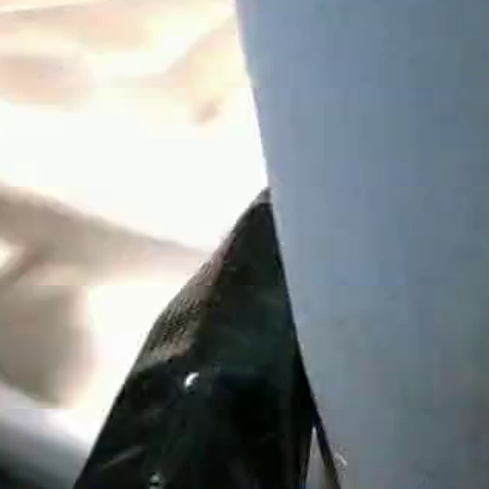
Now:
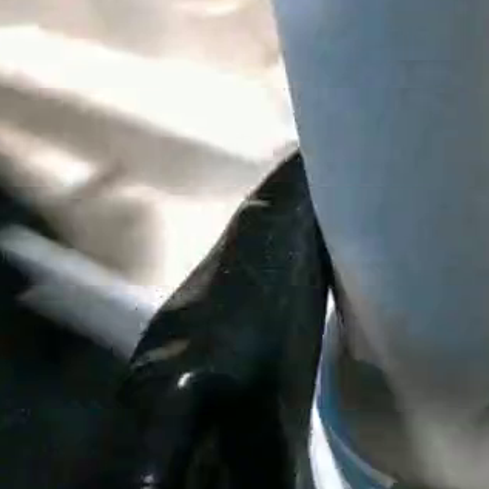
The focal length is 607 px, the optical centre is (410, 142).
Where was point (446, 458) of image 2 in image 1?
out of view
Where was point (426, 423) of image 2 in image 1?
out of view
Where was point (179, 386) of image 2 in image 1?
on the gripper
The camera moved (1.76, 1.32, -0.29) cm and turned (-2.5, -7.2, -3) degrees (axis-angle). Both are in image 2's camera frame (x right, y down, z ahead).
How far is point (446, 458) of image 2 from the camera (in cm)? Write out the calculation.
Match in image 1: out of view, so can't triangulate
Estimated depth ≈ 9.6 cm
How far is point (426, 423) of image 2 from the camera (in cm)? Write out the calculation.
Match in image 1: out of view, so can't triangulate
Estimated depth ≈ 9.3 cm
